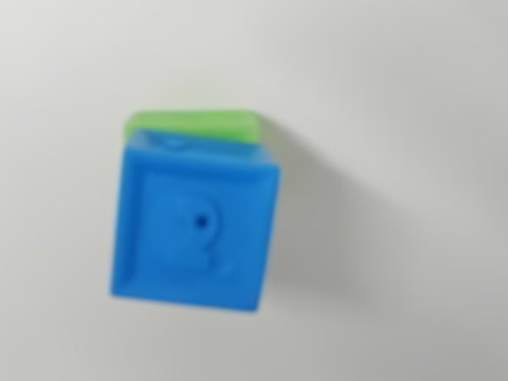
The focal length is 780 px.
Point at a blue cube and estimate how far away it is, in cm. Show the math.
Position in the image: (199, 195)
Opposite edges: (120, 211), (270, 229)
Size in the image = √((270 - 120)² + (229 - 211)²) = 151 px
Physical size ≈ 5.2 cm
Depth = focal length × physical size / size in the image = 780 × 5.2 / 151 = 26.9 cm
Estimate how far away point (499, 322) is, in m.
0.387
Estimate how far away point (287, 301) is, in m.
0.384
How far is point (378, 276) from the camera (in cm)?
38.1
